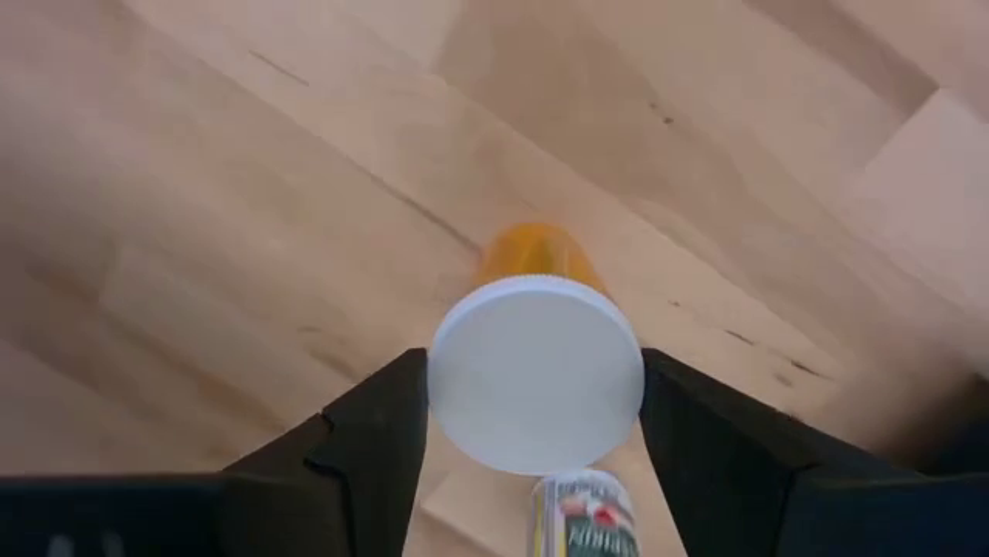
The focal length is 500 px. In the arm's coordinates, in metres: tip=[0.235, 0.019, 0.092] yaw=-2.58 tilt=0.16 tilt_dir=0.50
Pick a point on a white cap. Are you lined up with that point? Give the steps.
White cap: pixel (536, 376)
Going straight down, the gripper lands at: (539, 367)
Error right in the picture ≈ 0.000 m
Error up in the picture ≈ 0.002 m
Picture right, in the arm's axes = (cos(yaw), sin(yaw)) = (cos(-2.58), sin(-2.58)) = (-0.846, -0.533)
Picture up, in the arm's axes = (-sin(yaw), cos(yaw)) = (0.533, -0.846)
Move = error right · picture right + error up · picture up = 0.000 · (-0.846, -0.533) + 0.002 · (0.533, -0.846) = (0.001, -0.002) m
New position = tip + move = (0.235, 0.019) + (0.001, -0.002) = (0.236, 0.017) m
Distance to move = √(0.001² + (-0.002)²) = 0.002 m
Lined up (within 0.02 m)? 0.002 < 0.02, so yes
